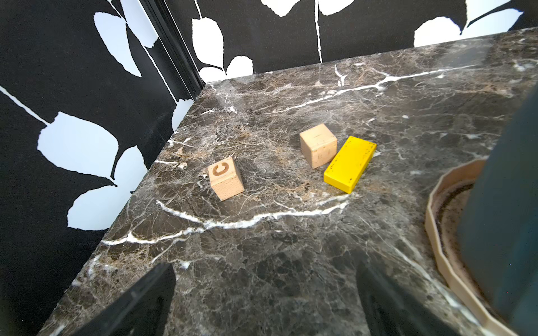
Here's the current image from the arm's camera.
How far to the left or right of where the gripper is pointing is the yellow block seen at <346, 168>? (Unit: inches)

right 3.2 inches

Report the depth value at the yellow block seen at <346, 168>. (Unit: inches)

7.3 inches

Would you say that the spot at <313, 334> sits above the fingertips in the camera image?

no

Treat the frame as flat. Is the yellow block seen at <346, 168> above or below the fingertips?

above

